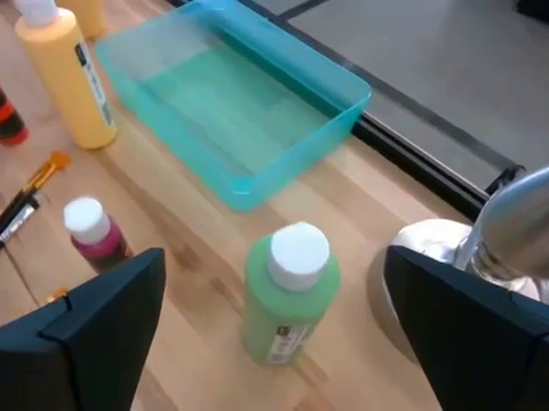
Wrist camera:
[request] How much more forward travel do the fingers need to be level with the small pink bottle at (97, 239)? A rough figure will do.
[reply] ~13 cm
[request] Does pointing the jaws straight at the green bottle at (293, 272) require an upward or a downward shift in the gripper camera image?
[reply] down
[request] For the tool to point directly at the yellow-orange bottle at (47, 27), does it move up or down in the camera picture?
[reply] up
[request] I need to line up with the green bottle at (293, 272). How far sideways? A rough figure will do.
[reply] right: 1 cm
[request] Need to know: does aligning with the white cap at (299, 247) require a leftward move of the jaws? True or false?
[reply] false
[request] Relative to my gripper, is the small pink bottle at (97, 239) on the left or the right?
[reply] left
